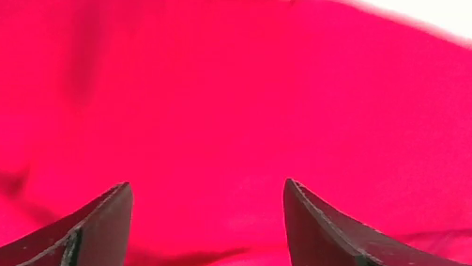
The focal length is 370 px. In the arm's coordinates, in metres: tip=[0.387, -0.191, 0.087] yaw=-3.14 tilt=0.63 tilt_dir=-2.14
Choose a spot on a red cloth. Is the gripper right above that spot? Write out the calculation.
Red cloth: pixel (86, 55)
Where the gripper would land: (163, 140)
Offset right in the picture ≈ -0.036 m
Offset up in the picture ≈ 0.049 m
Picture right, in the arm's axes = (cos(yaw), sin(yaw)) = (cos(-3.14), sin(-3.14)) = (-1.000, -0.002)
Picture up, in the arm's axes = (-sin(yaw), cos(yaw)) = (0.002, -1.000)
Move = offset right * picture right + offset up * picture up = -0.036 * (-1.000, -0.002) + 0.049 * (0.002, -1.000) = (0.036, -0.049) m
New position = tip + move = (0.387, -0.191) + (0.036, -0.049) = (0.423, -0.240) m
Distance to move = sqrt(0.036^2 + (-0.049)^2) = 0.061 m
Lined up (within 0.02 m)? 0.061 >= 0.02, so no
